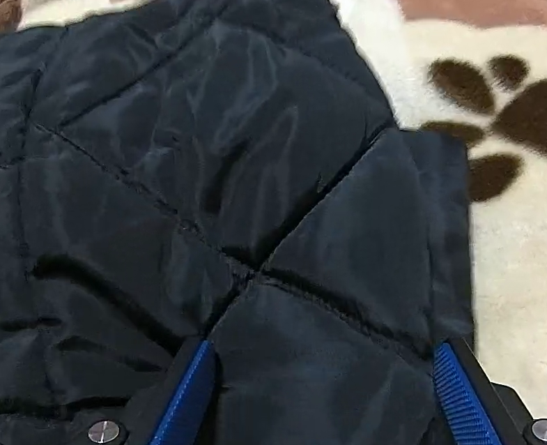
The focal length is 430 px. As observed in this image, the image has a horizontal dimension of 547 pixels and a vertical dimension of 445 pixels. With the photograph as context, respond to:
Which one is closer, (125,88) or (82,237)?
(82,237)

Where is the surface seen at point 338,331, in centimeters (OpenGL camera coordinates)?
(1.6, -2.8, -10.7)

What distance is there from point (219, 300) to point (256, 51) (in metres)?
0.089

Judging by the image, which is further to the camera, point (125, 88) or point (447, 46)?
point (447, 46)

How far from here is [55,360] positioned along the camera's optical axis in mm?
105

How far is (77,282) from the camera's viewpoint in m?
0.115

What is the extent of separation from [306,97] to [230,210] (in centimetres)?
4.7

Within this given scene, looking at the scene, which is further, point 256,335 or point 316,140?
point 316,140

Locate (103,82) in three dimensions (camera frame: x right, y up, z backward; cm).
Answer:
(-6.3, 5.0, -14.2)

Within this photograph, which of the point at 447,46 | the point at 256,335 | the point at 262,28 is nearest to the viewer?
the point at 256,335

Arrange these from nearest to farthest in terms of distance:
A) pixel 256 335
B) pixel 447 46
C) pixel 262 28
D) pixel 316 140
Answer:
pixel 256 335 → pixel 316 140 → pixel 262 28 → pixel 447 46

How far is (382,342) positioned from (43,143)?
0.126 metres

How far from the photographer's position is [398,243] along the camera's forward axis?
0.388 feet

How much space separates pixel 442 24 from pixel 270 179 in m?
0.228

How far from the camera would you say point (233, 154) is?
128mm

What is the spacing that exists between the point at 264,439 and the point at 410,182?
8.7cm

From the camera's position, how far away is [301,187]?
126mm

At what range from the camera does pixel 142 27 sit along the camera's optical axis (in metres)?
0.157

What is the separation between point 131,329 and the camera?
4.41 inches

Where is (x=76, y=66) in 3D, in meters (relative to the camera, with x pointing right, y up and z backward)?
(-0.078, 0.060, -0.146)

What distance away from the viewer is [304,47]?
151 millimetres

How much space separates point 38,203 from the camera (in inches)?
4.80
